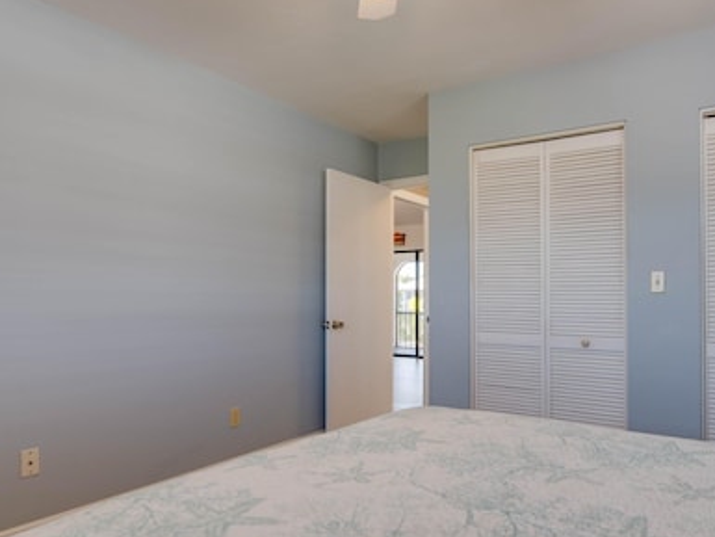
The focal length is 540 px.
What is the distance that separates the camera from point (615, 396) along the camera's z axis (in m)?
2.75

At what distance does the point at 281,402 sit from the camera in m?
3.56

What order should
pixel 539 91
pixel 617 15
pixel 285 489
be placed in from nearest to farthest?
pixel 285 489, pixel 617 15, pixel 539 91

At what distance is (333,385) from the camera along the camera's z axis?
12.3ft

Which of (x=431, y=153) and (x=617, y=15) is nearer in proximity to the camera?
(x=617, y=15)

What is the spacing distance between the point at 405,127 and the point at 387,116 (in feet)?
0.91

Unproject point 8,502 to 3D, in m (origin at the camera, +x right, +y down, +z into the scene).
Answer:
(-1.42, 0.97, 2.36)

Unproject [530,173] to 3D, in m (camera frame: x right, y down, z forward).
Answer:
(1.01, -0.55, 3.11)

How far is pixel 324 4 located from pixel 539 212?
5.14 feet

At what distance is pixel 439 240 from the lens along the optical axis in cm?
337

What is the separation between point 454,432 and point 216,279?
199 cm

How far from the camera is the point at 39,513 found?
2.45 metres

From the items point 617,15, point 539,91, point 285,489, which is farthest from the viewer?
point 539,91

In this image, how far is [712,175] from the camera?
2.53 meters

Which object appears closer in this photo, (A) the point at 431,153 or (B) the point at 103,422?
(B) the point at 103,422

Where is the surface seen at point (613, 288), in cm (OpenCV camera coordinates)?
(138, 11, 280)

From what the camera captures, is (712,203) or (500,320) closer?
(712,203)

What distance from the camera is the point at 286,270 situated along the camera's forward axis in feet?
12.0

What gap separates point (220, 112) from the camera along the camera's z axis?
3.31m

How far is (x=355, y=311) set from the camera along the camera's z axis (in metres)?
3.98

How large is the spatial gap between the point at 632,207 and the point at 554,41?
927 millimetres

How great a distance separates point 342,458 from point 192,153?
7.41ft

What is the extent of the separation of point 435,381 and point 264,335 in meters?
1.11
